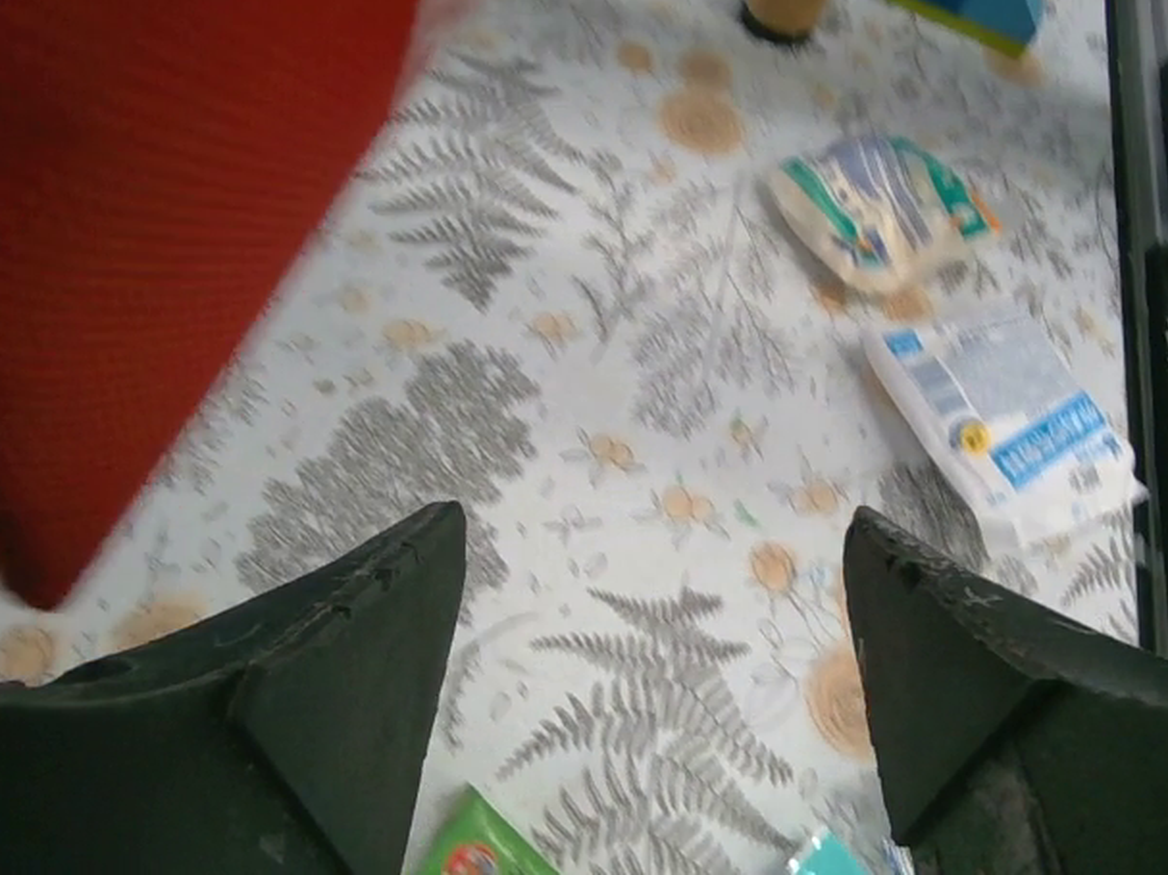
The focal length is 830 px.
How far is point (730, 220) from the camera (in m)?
0.40
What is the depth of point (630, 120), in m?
0.42
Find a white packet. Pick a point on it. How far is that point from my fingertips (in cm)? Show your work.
Where the fingertips would meet: pixel (647, 526), depth ~ 14.9 cm
White packet: pixel (1026, 450), depth ~ 34.0 cm
Forward = object depth - fingertip depth = 34.0 - 14.9 = 19.1 cm
Right of the fingertips ~ 15.3 cm
Down from the fingertips ~ -0.7 cm
Distance = sqrt(forward**2 + right**2 + down**2) = sqrt(19.1**2 + 15.3**2 + (-0.7)**2) = 24.5 cm
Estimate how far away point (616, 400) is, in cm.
34.1
